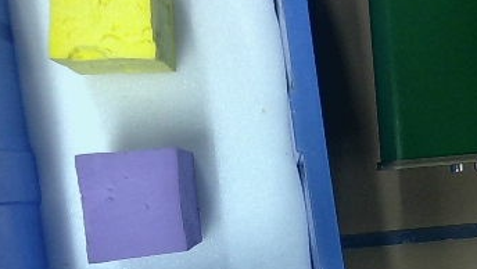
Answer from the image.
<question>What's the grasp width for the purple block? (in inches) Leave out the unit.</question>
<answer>2.6</answer>
